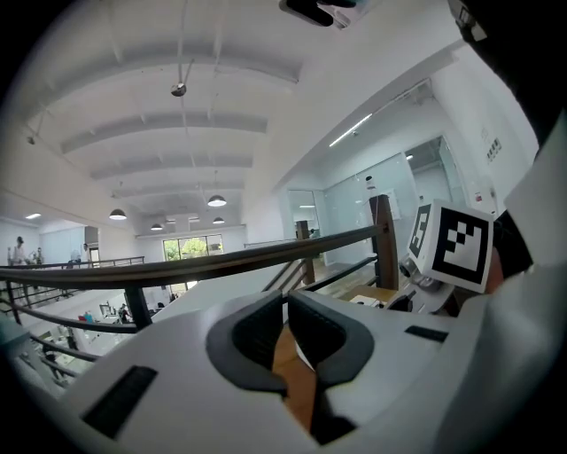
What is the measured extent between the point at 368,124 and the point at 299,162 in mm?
2280

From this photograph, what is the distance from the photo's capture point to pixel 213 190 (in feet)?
15.395

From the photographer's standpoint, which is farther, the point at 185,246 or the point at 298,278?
the point at 185,246

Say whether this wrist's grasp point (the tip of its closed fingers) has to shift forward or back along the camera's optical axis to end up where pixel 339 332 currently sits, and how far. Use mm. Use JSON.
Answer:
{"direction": "back", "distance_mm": 51}

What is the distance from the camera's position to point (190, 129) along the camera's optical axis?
2.225m

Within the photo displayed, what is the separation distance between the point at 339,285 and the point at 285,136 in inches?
118.02

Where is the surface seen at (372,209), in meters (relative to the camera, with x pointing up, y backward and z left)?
(0.153, -1.102, -0.815)

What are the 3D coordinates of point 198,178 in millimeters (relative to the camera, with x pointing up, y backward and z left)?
(1575, -3845, 2854)

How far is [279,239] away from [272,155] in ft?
6.659

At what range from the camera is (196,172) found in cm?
347.7

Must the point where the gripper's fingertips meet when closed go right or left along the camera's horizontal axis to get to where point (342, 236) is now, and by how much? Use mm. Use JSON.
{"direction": "right", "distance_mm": 317}

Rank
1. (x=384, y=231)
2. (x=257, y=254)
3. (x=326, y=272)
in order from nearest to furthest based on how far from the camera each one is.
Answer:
(x=257, y=254) → (x=384, y=231) → (x=326, y=272)

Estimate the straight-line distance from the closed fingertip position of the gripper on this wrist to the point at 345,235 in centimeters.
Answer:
70.9

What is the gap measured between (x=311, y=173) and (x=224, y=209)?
4178mm

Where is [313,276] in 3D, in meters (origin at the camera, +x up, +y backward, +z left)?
(-0.865, -2.201, -0.498)

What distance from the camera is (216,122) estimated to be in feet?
7.621

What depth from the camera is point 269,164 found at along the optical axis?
289.8 cm

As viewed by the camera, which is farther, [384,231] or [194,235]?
[194,235]

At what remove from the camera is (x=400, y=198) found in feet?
7.368

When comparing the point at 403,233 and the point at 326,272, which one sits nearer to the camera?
the point at 403,233

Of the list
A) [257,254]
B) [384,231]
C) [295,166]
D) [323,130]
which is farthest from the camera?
[295,166]

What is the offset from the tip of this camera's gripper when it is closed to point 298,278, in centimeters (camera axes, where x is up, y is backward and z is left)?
(-83.6, -205.0, -22.4)

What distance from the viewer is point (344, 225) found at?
3.581 m

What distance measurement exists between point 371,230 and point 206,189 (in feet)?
17.370

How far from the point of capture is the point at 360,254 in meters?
3.129

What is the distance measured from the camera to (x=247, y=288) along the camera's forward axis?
1.807 meters

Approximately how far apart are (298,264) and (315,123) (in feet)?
7.060
